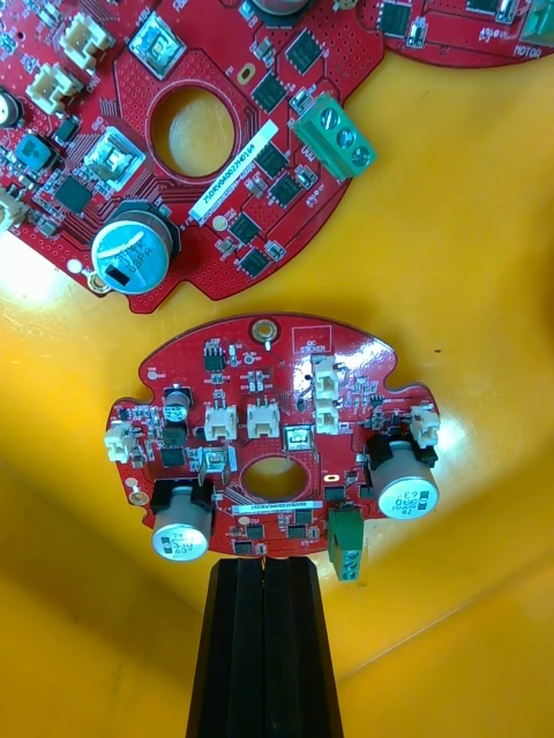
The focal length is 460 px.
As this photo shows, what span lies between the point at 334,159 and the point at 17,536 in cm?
13.2

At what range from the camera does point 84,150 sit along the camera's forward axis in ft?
0.322

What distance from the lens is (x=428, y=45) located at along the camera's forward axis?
0.318ft

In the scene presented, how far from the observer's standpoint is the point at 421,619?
0.554ft

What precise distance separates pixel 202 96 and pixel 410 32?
47mm

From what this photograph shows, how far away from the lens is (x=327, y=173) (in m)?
0.107

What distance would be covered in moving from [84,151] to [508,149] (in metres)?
0.098

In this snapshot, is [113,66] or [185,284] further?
[185,284]

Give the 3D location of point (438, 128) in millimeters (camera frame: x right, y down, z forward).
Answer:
(40, -54, 106)

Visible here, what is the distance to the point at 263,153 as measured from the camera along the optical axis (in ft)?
0.336

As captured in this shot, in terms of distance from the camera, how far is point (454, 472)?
144 mm

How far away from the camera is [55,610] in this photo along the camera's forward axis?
0.126m

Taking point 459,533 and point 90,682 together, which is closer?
point 90,682

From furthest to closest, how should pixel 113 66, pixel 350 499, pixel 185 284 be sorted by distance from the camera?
pixel 350 499 → pixel 185 284 → pixel 113 66

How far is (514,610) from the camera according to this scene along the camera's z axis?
15.4cm

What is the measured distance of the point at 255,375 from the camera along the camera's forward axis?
11.5 centimetres

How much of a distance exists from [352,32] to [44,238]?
0.081 meters

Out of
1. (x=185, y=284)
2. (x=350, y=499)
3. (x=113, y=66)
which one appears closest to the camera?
(x=113, y=66)

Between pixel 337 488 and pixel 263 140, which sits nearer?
pixel 263 140

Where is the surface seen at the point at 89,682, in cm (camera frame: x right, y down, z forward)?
(-4.8, 8.7, 12.1)

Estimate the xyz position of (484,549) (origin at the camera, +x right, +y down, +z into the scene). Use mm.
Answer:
(75, 66, 155)

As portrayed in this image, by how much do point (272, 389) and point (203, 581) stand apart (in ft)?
0.285

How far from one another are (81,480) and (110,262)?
80 millimetres
